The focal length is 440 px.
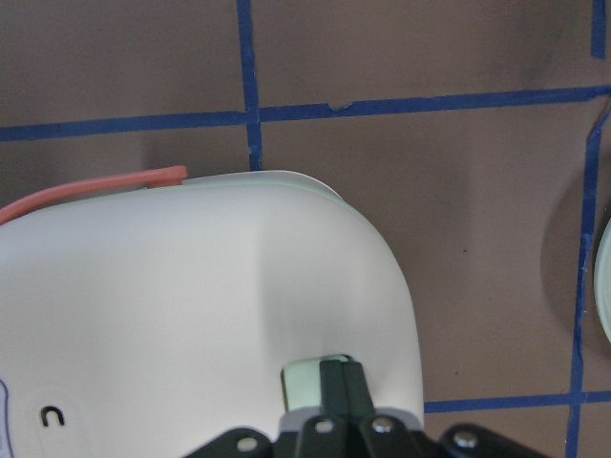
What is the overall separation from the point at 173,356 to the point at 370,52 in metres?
0.242

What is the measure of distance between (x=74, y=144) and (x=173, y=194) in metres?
0.197

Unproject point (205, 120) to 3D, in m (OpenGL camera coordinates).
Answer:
(-0.075, 0.074, -0.312)

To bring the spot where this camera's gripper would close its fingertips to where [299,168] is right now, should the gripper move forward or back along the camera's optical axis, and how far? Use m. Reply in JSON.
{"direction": "forward", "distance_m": 0.159}

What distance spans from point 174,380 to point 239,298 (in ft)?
0.122

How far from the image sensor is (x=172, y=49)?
30.2 centimetres

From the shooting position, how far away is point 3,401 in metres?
0.153

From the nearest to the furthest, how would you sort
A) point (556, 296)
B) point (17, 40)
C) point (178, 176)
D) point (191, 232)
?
point (191, 232) → point (178, 176) → point (17, 40) → point (556, 296)

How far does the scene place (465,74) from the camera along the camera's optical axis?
1.008 ft

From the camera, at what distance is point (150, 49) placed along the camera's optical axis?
302 millimetres

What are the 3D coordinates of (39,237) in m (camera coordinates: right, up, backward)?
(-0.093, -0.004, -0.151)

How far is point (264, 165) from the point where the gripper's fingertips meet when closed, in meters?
0.194

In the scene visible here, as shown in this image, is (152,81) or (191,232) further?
(152,81)

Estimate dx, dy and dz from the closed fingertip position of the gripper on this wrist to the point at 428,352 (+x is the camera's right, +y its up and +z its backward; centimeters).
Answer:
(8.1, -4.0, -18.8)

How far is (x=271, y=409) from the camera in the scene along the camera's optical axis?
0.154m

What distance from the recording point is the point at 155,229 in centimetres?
15.0

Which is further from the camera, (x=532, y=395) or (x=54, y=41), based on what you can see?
(x=532, y=395)

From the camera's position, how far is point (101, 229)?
15.1cm

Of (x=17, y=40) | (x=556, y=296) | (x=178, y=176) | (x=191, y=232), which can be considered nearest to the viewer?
(x=191, y=232)

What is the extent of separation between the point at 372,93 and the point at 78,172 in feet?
0.715

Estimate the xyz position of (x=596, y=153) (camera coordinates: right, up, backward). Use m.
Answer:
(0.207, 0.053, -0.319)

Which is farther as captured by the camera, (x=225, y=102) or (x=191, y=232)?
(x=225, y=102)

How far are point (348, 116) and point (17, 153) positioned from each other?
0.238 m

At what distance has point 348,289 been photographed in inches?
6.01

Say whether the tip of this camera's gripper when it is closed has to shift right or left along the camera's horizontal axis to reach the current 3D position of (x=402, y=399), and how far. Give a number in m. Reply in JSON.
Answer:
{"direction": "right", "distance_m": 0.022}

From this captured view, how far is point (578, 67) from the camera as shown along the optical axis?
307 mm

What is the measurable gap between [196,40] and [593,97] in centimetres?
28.1
